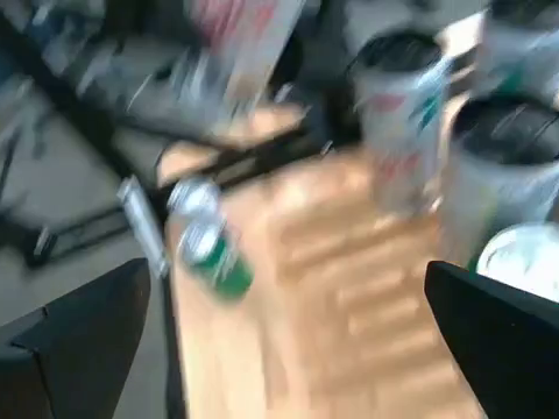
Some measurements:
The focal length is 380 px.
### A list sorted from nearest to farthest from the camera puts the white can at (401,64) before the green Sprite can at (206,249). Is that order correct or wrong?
correct

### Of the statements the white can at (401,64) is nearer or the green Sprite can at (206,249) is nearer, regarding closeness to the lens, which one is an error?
the green Sprite can is nearer

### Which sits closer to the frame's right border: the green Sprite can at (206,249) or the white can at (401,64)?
the white can

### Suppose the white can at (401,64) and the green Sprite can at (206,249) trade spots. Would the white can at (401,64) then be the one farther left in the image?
yes

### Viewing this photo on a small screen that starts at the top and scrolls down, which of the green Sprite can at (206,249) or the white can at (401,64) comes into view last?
the green Sprite can

